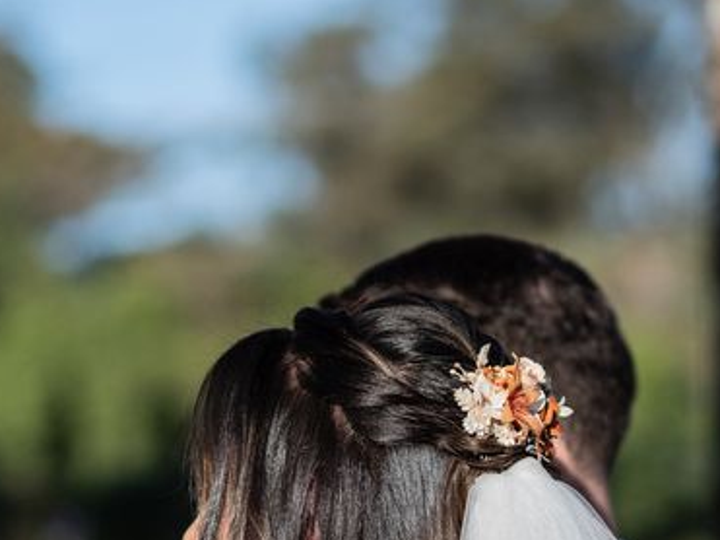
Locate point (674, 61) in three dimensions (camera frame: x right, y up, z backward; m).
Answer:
(5.86, 3.89, -32.00)

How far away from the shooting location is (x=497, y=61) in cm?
3343

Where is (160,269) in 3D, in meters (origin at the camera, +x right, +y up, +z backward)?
(-2.67, 0.01, -23.19)

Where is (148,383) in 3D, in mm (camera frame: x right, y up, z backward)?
(-1877, -1008, -15455)

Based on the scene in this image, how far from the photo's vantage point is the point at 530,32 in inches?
1310

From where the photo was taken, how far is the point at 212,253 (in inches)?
958

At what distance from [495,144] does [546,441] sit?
3070 cm

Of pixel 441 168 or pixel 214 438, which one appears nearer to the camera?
pixel 214 438

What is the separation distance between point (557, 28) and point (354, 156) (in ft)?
15.2

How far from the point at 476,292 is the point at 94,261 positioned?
1871 cm

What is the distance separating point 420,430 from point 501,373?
4.7 inches

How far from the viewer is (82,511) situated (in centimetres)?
1408

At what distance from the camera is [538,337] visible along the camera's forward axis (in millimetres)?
2436

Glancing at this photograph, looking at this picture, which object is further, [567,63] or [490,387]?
[567,63]

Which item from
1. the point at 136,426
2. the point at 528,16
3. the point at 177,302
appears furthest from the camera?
the point at 528,16

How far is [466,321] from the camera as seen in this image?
6.46 feet

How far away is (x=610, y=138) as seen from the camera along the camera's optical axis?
32.5m

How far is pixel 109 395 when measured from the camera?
49.6 ft

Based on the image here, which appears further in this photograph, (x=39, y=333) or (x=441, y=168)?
(x=441, y=168)

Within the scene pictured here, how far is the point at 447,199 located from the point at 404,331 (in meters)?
30.5

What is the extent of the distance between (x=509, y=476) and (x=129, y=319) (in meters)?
14.3

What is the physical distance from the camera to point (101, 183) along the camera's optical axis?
26.7 m

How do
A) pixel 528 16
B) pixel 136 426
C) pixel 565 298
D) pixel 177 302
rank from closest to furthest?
1. pixel 565 298
2. pixel 136 426
3. pixel 177 302
4. pixel 528 16
